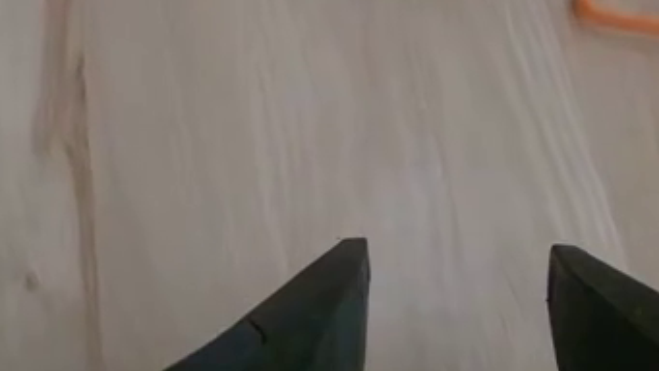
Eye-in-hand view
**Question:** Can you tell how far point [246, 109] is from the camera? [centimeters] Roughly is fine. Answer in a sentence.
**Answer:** The depth of point [246, 109] is 18 cm.

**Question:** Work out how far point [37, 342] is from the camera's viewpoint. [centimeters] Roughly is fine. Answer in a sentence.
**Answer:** In camera coordinates, point [37, 342] has a depth of 16 cm.

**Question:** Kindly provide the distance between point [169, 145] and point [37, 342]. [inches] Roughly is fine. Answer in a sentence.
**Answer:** The direct distance between point [169, 145] and point [37, 342] works out to 2 in.

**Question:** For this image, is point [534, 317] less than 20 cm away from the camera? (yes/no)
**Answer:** Yes

